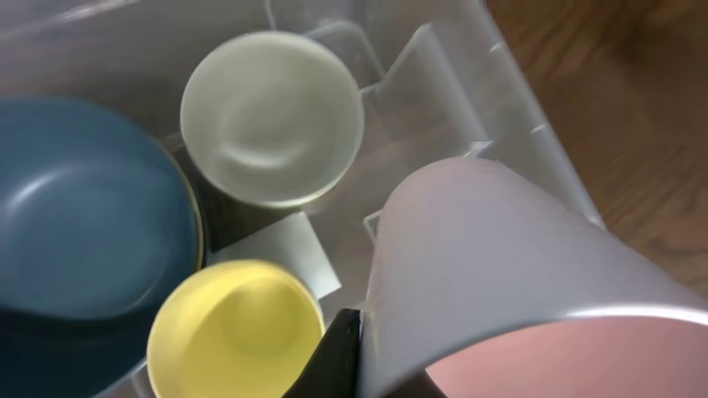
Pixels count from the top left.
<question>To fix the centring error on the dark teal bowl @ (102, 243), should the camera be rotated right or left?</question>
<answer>Left</answer>
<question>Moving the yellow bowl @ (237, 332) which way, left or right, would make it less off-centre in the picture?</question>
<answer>Right</answer>
